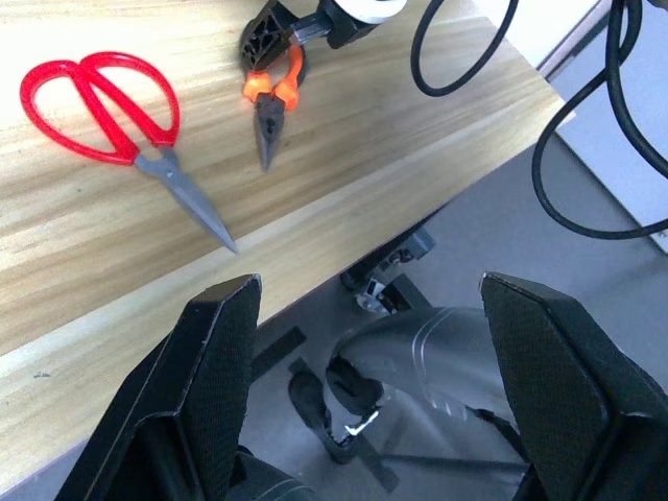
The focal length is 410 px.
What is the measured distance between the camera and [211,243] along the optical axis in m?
0.266

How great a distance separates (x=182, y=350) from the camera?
69 millimetres

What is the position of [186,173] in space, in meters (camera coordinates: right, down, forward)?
(-0.101, -0.054, 0.278)

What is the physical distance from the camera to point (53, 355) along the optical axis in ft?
0.681

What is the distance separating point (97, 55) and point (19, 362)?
0.672 ft

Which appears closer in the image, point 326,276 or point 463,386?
point 326,276

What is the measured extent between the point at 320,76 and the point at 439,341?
0.913 feet

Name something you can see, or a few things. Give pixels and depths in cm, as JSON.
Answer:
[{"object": "small orange-and-black pliers", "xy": [269, 105], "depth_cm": 31.2}]

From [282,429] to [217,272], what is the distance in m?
0.755

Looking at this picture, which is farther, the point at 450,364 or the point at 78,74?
the point at 450,364

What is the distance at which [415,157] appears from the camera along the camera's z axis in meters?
0.376

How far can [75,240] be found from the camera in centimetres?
23.4

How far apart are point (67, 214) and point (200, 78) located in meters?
0.148

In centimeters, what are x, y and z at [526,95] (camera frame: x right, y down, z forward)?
(24.7, -20.4, 52.8)

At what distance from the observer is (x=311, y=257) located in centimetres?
28.9

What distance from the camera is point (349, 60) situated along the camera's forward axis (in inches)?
15.68

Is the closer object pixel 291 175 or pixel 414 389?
pixel 291 175

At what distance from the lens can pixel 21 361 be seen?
201 mm
